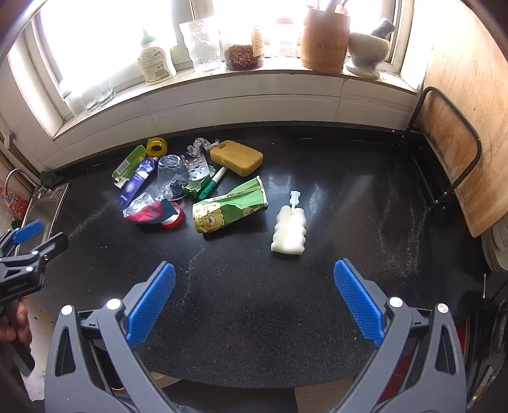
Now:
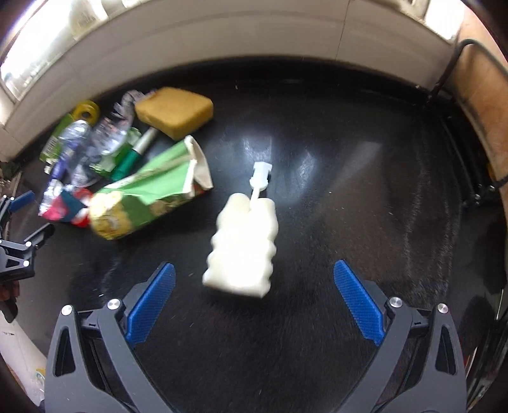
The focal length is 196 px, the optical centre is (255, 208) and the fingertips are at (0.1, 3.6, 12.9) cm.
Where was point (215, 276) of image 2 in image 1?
[278, 244]
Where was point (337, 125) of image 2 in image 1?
[338, 169]
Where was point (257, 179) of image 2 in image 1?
[293, 199]
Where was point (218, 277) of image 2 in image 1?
[280, 244]
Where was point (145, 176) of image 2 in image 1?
[233, 195]
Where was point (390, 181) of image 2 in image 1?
[378, 201]
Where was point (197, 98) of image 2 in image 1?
[253, 152]
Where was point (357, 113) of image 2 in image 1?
[351, 159]
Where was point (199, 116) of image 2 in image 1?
[256, 163]
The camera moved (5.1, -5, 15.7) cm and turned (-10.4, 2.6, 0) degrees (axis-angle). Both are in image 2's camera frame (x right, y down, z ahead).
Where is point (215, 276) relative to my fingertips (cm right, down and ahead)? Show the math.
Same point in image 1: (278, 244)
Lens distortion: small
Without the rotation = (278, 244) rotated by (10.4, -2.6, 0) degrees = (269, 208)
Disparity in y = 208 - 276 = -68 px
Pixels from centre = 208 - 208 = 0 px
Depth = (focal length * move down - pixels from centre * move ahead) / disparity = (196 * (-5) - 0 * 15.7) / (-68) = (-980 - 0) / (-68) = -980 / (-68) = 14.4 cm
Right of the camera: about -3.1 cm
Down from the camera: about 5.3 cm
From the fingertips = (right, down, depth) - fingertips = (-3.1, 5.3, 14.4) - (0.1, 3.6, 12.9) = (-3.2, 1.7, 1.5) cm
Is that point where the fingertips would close? no
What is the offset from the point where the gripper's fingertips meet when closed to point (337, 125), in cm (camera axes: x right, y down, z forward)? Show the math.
Same point in image 1: (338, 169)
Lens distortion: too large to triangulate
Depth by eye: about 22.2 cm
Right of the camera: about 10.7 cm
Down from the camera: about -10.8 cm
From the fingertips = (right, down, depth) - fingertips = (10.7, -10.8, 22.2) - (0.1, 3.6, 12.9) = (10.6, -14.4, 9.3) cm
Is that point where the fingertips would close? no
